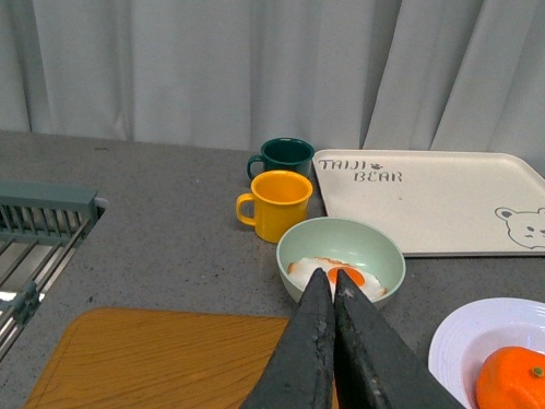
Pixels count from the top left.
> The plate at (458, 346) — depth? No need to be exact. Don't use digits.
forty centimetres
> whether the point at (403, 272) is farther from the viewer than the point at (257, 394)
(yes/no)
yes
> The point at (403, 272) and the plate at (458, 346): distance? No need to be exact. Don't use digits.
eight centimetres
